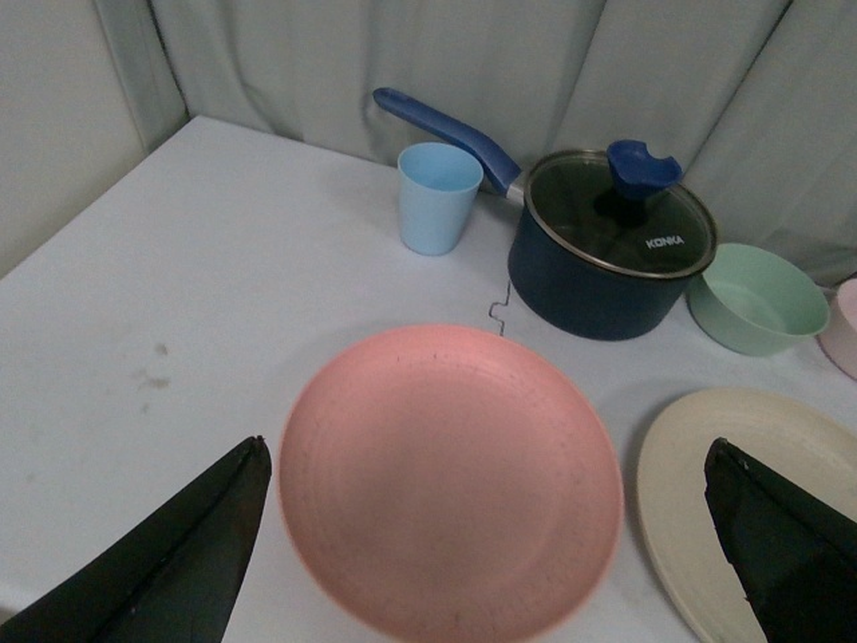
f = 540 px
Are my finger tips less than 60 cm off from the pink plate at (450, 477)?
yes
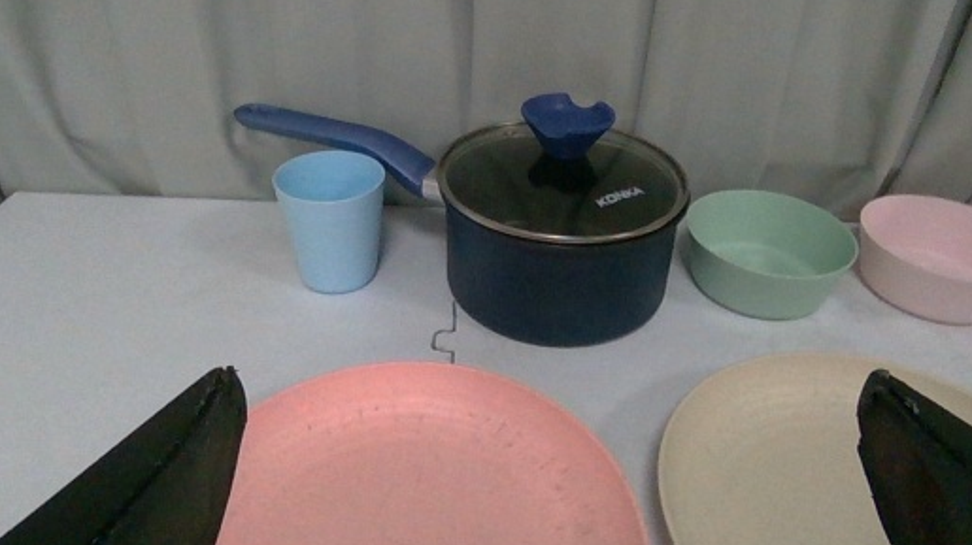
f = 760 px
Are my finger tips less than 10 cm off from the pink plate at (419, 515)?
no
